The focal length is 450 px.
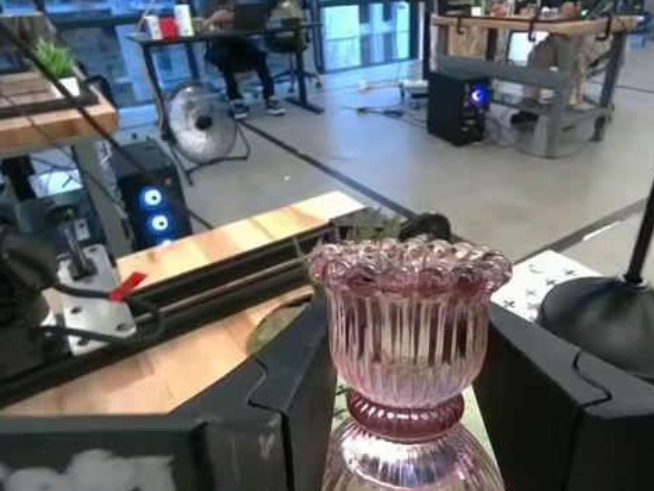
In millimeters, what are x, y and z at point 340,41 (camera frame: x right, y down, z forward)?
(154, -2209, 4888)

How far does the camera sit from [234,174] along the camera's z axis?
10.047ft

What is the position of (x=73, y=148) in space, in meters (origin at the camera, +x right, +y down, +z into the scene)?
(-0.679, -0.260, 1.275)

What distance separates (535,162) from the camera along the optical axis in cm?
287.2

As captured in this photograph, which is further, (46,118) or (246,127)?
(246,127)

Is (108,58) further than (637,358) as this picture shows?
Yes

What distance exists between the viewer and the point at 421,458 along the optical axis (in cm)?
8.8

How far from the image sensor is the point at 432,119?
3413 millimetres

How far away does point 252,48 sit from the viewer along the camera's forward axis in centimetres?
372.8

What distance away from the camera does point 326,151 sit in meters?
3.317

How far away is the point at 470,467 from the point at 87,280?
0.477 m

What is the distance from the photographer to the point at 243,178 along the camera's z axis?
118.20 inches

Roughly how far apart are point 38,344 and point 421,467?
1.247 feet

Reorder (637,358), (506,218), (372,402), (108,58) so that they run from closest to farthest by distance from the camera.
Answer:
(372,402) < (637,358) < (506,218) < (108,58)

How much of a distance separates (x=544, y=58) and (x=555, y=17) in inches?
9.60

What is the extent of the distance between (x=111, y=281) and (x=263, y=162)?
2.800 metres

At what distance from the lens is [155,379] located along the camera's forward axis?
384mm
